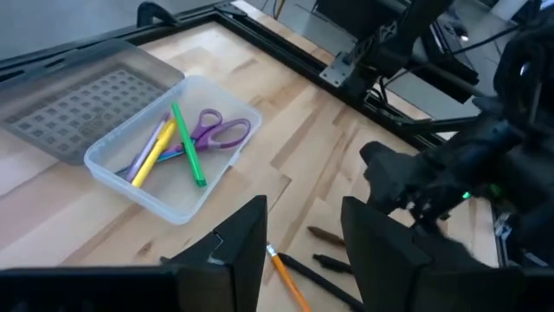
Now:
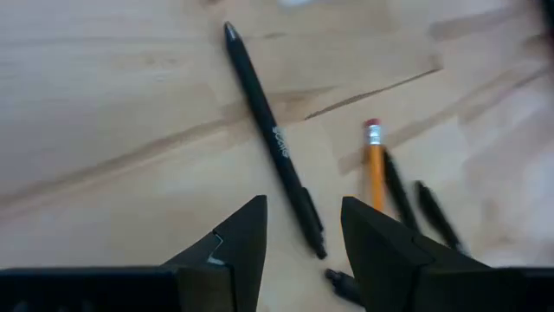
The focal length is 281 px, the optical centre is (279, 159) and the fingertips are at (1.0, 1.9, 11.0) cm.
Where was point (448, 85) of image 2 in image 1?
[301, 184]
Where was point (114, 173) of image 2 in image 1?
out of view
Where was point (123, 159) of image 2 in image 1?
out of view
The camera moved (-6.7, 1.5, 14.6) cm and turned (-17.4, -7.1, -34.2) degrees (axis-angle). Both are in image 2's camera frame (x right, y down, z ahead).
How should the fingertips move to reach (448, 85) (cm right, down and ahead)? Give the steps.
Same point in image 1: (301, 184)
Lens distortion: small
Corrected for the turn = (301, 184) rotated by (17.4, 7.1, 34.2) degrees = (342, 121)
Parallax in x = 342 - 448 = -106 px
Pixels from centre = 342 - 279 = 63 px
Depth = (focal length × move right - pixels from centre × move ahead) / parallax = (281 × (-6.7) - 63 × 14.6) / (-106) = (-1882.7 - 919.8) / (-106) = -2802.5 / (-106) = 26.4 cm
Right of the camera ≈ 16.1 cm
Down from the camera ≈ -7.0 cm
From the fingertips = (right, down, depth) - fingertips = (16.1, -7.0, 26.4) - (1.0, 1.9, 11.0) = (15.1, -8.9, 15.4) cm
Between the fingers? no
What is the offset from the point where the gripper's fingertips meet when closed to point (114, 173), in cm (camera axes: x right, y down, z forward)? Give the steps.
Same point in image 1: out of view, so can't triangulate
Depth by eye ≈ 12.7 cm
Right of the camera = (x - centre x) × depth / focal length = (114 - 279) × 12.7 / 281 = -7.5 cm
Down from the camera = (y - centre y) × depth / focal length = (173 - 159) × 12.7 / 281 = 0.6 cm
From the fingertips = (right, down, depth) - fingertips = (-7.5, 0.6, 12.7) - (1.0, 1.9, 11.0) = (-8.5, -1.3, 1.7) cm
Between the fingers? no
